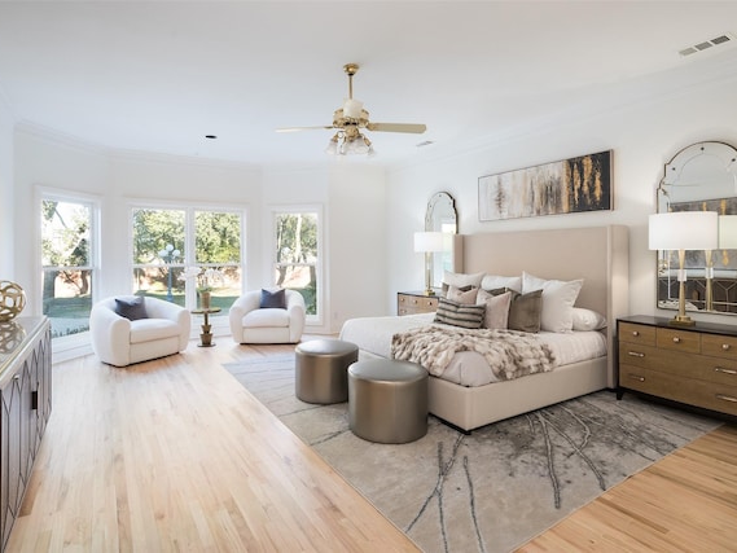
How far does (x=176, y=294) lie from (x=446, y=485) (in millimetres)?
5340

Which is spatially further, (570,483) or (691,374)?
(691,374)

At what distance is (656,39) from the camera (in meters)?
3.05

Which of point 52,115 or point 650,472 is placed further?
point 52,115

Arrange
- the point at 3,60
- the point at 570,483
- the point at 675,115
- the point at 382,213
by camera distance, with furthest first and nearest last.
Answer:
1. the point at 382,213
2. the point at 675,115
3. the point at 3,60
4. the point at 570,483

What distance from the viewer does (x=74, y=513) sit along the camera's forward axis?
6.90ft

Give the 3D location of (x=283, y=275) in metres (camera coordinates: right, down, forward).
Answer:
(-1.45, -0.02, 7.12)

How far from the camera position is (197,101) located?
13.3ft

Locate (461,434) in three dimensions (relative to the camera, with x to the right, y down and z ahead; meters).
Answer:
(0.67, 1.14, 3.09)

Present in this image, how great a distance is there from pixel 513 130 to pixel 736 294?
269 centimetres

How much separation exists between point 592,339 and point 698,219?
126cm

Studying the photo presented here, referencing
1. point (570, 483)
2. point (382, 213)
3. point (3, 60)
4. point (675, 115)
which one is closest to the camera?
point (570, 483)

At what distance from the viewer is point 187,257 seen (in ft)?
21.3

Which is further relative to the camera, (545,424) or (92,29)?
(545,424)

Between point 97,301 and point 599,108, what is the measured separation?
21.1ft

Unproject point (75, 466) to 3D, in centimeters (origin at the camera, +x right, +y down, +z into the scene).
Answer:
(-181, 118, 257)

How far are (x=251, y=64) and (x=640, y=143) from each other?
350 centimetres

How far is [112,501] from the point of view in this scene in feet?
7.23

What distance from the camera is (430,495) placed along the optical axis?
7.54ft

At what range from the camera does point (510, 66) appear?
3.41m

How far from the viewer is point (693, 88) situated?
11.9 ft

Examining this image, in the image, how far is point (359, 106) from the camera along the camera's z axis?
10.2ft

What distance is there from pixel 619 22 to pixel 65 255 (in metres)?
6.20
